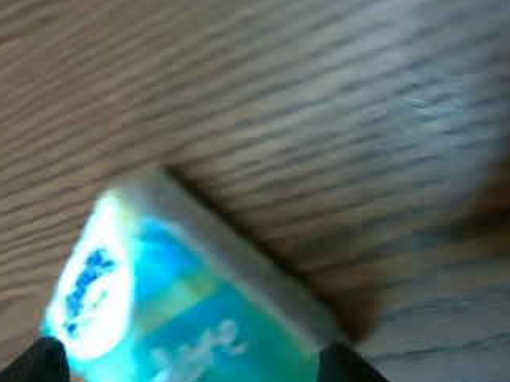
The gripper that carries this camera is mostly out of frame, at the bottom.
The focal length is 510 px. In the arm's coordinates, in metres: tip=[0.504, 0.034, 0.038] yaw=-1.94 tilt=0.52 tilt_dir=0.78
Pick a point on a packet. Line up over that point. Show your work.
Packet: pixel (177, 332)
Going straight down, the gripper lands at: (239, 329)
Offset right in the picture ≈ -0.013 m
Offset up in the picture ≈ -0.002 m
Picture right, in the arm's axes = (cos(yaw), sin(yaw)) = (cos(-1.94), sin(-1.94)) = (-0.361, -0.933)
Picture up, in the arm's axes = (-sin(yaw), cos(yaw)) = (0.933, -0.361)
Move = offset right · picture right + offset up · picture up = -0.013 · (-0.361, -0.933) + (-0.002) · (0.933, -0.361) = (0.003, 0.013) m
Goal = tip + move = (0.504, 0.034) + (0.003, 0.013) = (0.507, 0.047) m
Length of the move = √(0.003² + 0.013²) = 0.013 m
Already lined up (within 0.02 m)? 0.013 < 0.02, so yes
